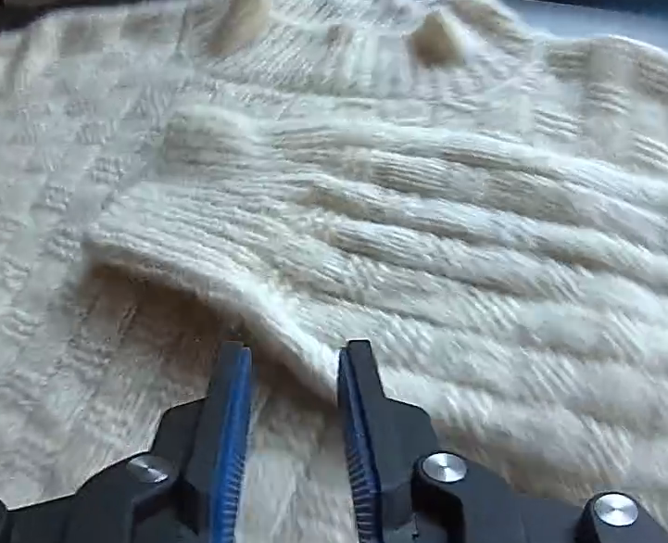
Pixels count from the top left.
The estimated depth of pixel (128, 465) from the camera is 3.1 in.
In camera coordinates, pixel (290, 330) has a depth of 6.1 in.
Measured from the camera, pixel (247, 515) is 5.3 in away.
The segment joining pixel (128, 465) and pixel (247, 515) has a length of 2.6 in.
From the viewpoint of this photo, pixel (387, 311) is 6.1 in away.
